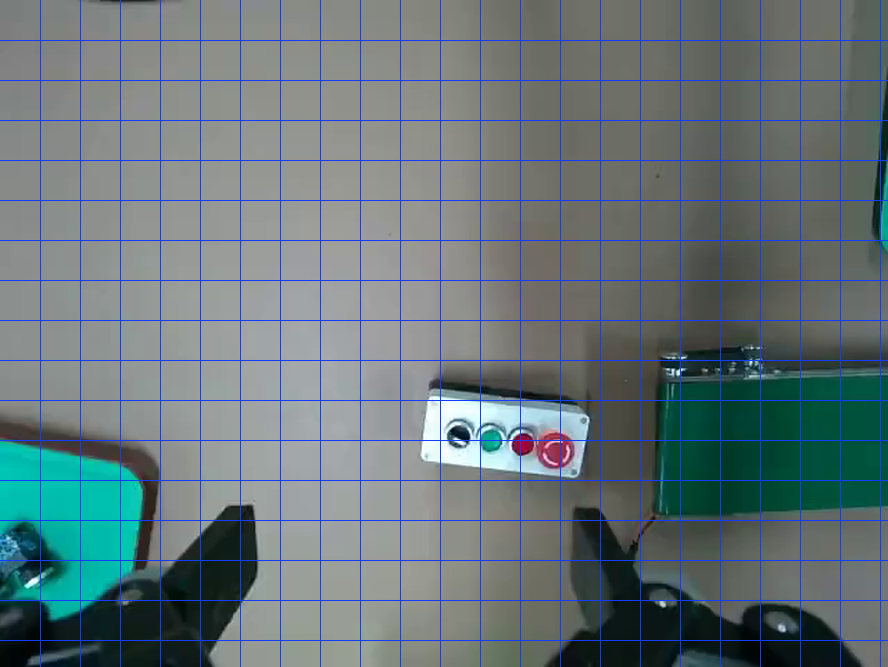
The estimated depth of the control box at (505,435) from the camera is 55.6 cm.
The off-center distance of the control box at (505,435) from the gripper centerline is 6.3 cm right.
